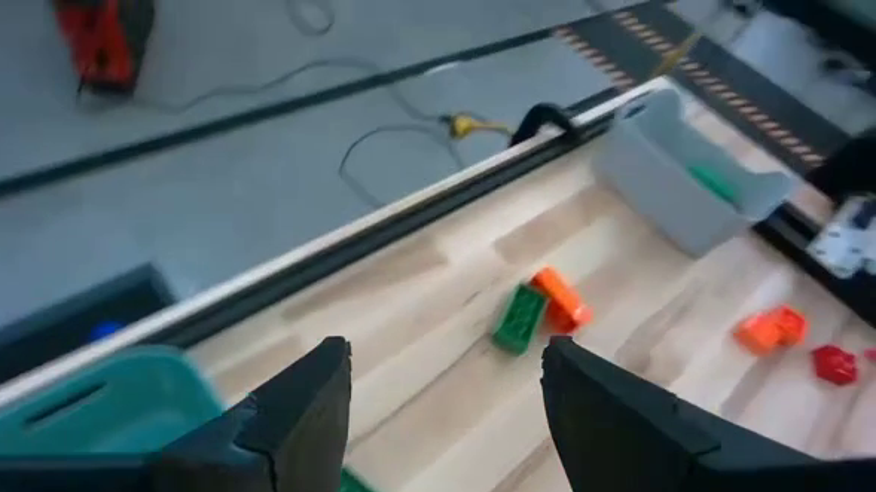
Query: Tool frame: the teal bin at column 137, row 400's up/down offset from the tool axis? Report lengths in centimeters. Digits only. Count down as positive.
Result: 13.8
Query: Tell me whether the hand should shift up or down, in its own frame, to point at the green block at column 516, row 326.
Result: down
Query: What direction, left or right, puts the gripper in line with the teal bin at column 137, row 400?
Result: left
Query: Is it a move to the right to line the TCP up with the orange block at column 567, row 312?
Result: Yes.
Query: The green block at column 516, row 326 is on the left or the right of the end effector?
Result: right
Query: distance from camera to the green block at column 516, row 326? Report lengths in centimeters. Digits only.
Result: 43.9
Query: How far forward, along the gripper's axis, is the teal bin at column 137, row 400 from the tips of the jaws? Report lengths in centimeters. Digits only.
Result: 17.9
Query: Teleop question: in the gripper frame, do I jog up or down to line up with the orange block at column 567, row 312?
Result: down
